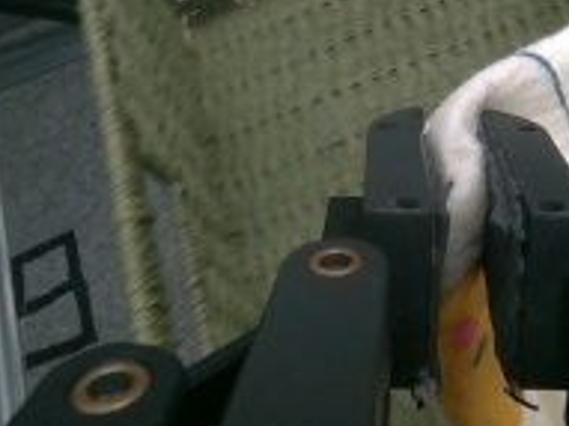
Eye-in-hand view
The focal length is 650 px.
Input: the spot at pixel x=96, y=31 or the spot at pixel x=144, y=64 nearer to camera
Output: the spot at pixel x=96, y=31
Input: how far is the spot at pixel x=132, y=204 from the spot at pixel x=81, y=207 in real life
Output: 90.8cm
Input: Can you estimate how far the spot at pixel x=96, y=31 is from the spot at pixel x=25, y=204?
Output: 94.0cm
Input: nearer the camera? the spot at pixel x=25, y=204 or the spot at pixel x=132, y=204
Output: the spot at pixel x=132, y=204
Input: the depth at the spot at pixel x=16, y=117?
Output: 118.0cm
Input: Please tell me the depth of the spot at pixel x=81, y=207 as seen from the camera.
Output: 108.3cm
